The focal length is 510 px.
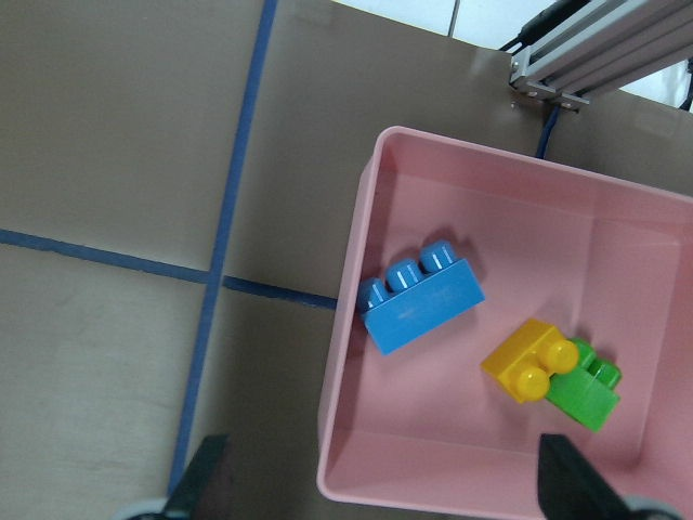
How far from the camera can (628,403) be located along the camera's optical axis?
47.4cm

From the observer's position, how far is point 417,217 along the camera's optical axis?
43.1 cm

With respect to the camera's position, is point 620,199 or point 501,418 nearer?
point 620,199

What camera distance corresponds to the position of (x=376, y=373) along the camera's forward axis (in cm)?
44.2

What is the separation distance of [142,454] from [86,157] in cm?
24.4

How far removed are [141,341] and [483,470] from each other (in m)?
0.301

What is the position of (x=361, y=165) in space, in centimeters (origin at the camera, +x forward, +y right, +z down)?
(42.4, 0.5, -7.9)

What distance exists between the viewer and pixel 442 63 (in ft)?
1.394

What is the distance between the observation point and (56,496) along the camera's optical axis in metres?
0.411

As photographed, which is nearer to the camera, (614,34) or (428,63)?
(614,34)

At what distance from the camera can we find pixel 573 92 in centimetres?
40.4

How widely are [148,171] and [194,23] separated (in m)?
0.121

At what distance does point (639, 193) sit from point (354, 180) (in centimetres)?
21.4

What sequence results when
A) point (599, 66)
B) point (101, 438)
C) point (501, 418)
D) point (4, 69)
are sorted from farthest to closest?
point (501, 418), point (101, 438), point (4, 69), point (599, 66)

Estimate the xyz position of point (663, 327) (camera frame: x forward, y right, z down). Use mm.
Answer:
(473, 289, 64)

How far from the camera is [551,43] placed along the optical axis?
369 mm

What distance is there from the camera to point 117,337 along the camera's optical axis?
0.407m

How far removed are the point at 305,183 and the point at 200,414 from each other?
21.1cm

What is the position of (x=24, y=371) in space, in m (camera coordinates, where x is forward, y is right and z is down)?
(0.398, -0.261, 0.088)

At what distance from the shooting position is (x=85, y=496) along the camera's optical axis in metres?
0.414

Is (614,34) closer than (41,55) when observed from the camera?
Yes

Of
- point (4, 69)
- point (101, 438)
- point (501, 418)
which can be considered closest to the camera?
point (4, 69)

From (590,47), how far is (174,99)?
30.3cm
